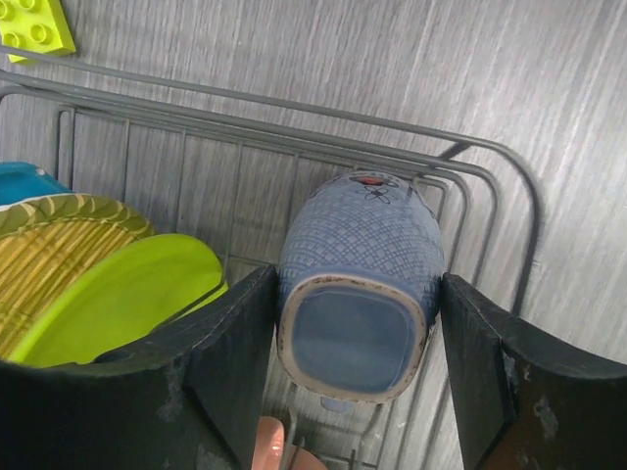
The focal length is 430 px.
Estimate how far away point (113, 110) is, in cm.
24.4
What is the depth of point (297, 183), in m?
0.241
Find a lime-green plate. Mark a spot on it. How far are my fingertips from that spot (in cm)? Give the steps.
Where the fingertips would meet: at (358, 284), depth: about 14.9 cm
Lime-green plate: at (161, 273), depth: about 18.2 cm
Forward = object depth - fingertip depth = 18.2 - 14.9 = 3.3 cm
Right of the fingertips: about -8.6 cm
Down from the fingertips: about -0.1 cm
Distance = sqrt(forward^2 + right^2 + down^2) = sqrt(3.3^2 + (-8.6)^2 + (-0.1)^2) = 9.2 cm
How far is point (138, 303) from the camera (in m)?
0.173
